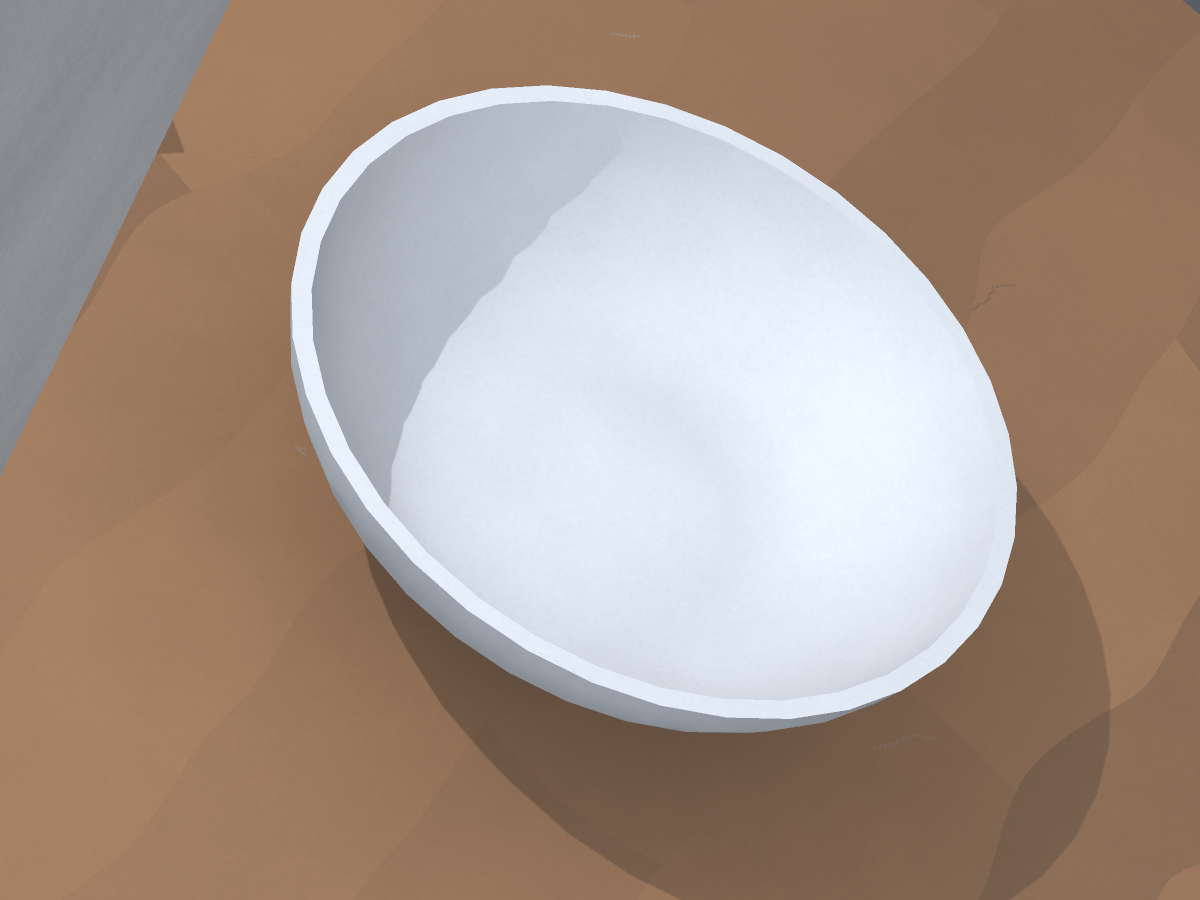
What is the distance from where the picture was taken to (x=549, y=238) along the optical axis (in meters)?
0.66

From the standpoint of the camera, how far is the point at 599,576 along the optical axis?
0.63 meters

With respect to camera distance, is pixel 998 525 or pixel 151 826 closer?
pixel 151 826

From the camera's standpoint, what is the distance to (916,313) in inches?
25.74

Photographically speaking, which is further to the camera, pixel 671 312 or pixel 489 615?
pixel 671 312

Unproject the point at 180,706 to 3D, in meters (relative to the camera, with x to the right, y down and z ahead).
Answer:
(-0.057, 0.035, 0.591)

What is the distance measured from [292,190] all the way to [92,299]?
0.141 ft

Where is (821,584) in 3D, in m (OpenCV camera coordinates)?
(0.033, 0.020, 0.641)

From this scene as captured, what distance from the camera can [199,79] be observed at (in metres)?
0.66

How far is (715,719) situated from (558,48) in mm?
151

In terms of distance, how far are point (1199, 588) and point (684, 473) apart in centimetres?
9.0

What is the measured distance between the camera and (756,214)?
2.169ft

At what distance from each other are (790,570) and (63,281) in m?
0.25

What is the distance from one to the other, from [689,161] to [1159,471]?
0.10 metres

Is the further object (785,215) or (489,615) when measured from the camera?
(785,215)

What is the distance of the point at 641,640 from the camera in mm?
625

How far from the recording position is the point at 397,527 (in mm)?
585

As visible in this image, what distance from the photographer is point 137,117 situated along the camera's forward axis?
38.4 cm

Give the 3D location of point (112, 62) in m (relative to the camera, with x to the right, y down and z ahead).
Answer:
(-0.040, -0.032, 0.356)

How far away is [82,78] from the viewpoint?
348mm

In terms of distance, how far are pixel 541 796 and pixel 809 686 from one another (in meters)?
0.04
